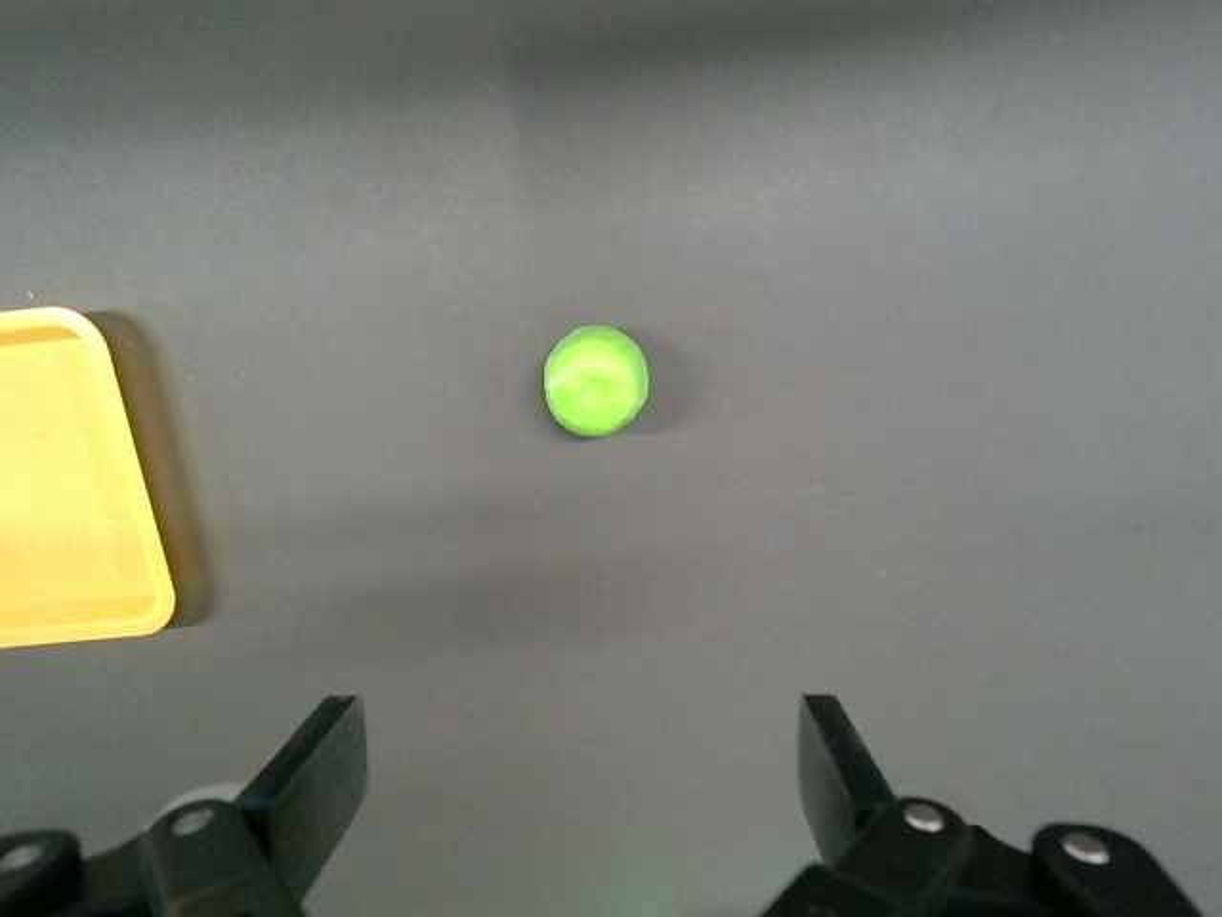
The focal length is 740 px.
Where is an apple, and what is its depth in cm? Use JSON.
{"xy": [596, 383], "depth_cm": 48.0}
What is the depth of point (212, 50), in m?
0.521
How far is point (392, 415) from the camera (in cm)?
57.4
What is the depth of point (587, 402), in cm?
48.4
